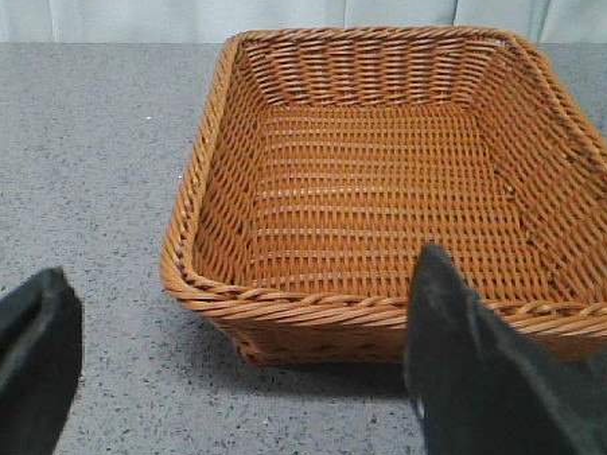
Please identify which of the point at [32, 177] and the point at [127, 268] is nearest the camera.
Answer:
The point at [127, 268]
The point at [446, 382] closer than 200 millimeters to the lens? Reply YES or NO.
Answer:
YES
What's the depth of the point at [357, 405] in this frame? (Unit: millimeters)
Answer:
322 millimeters
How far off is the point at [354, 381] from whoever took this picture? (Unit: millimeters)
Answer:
334 millimeters
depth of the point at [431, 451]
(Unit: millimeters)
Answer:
106 millimeters
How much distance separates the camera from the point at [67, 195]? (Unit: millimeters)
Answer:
457 millimeters
